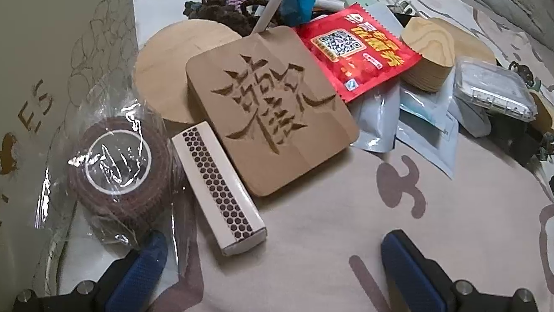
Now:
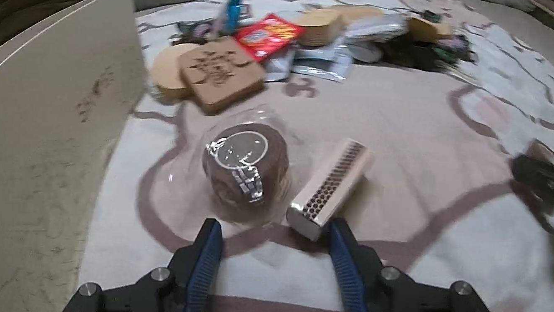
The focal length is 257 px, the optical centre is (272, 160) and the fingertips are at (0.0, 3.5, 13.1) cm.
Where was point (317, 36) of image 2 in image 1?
[432, 79]
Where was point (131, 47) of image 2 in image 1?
out of view
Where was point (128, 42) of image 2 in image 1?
out of view
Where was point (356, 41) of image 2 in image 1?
[474, 104]
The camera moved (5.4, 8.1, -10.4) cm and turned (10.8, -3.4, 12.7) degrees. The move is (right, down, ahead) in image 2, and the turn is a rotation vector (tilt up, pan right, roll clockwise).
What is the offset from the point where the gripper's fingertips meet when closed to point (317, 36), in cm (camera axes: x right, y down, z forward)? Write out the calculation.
Same point in image 1: (432, 79)
Lens distortion: too large to triangulate
Depth by eye: about 24.7 cm
Right of the camera: about 4.7 cm
Down from the camera: about -13.1 cm
Offset = (right, down, depth) - fingertips = (4.7, -13.1, 24.7) - (0.0, 3.5, 13.1) = (4.7, -16.6, 11.6) cm
Would closing now pinch that exact spot? no
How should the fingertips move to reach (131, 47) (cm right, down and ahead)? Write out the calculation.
Same point in image 1: out of view, so can't triangulate
Depth by eye: about 21.7 cm
Right of the camera: about -14.5 cm
Down from the camera: about -11.6 cm
Offset = (right, down, depth) - fingertips = (-14.5, -11.6, 21.7) - (0.0, 3.5, 13.1) = (-14.5, -15.1, 8.6) cm
Would closing now pinch that exact spot? no
